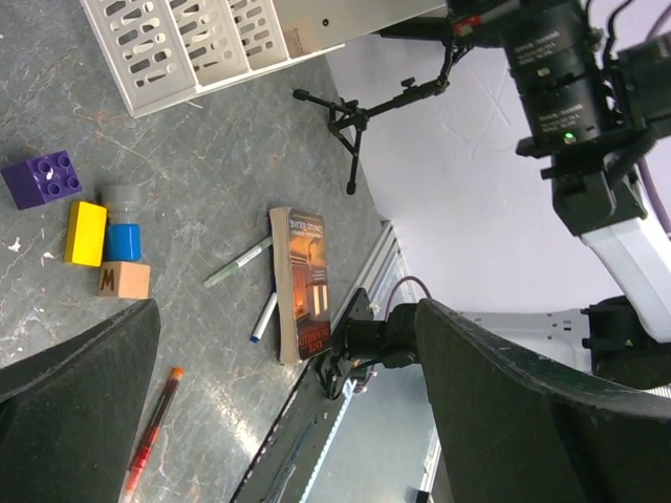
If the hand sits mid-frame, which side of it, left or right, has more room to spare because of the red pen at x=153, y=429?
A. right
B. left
A
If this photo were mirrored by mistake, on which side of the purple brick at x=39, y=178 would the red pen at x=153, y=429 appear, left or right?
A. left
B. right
A
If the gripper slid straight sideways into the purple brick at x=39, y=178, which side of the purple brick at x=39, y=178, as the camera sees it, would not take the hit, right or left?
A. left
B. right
A
